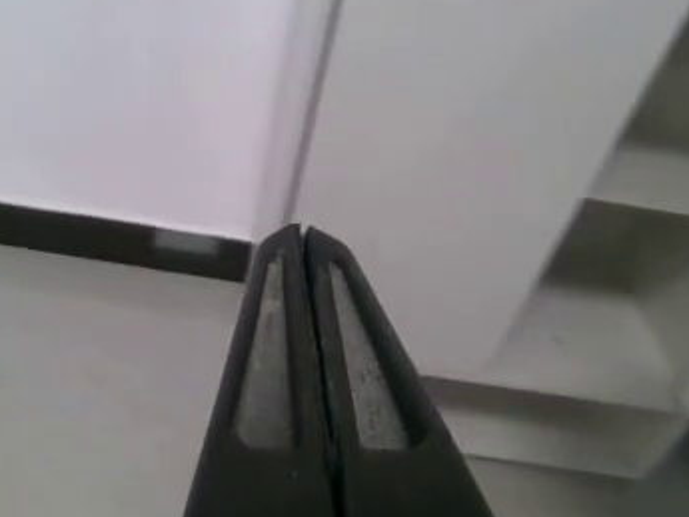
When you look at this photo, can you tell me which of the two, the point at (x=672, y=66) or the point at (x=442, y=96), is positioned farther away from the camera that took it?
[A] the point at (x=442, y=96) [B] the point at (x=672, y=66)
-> [B]
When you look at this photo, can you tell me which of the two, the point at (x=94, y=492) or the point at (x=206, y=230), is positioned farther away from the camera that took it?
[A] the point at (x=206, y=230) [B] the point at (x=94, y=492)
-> [A]
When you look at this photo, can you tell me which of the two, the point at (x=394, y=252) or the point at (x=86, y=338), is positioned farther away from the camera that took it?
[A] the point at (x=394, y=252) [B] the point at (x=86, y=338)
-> [B]
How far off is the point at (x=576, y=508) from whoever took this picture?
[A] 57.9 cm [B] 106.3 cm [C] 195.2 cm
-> [A]
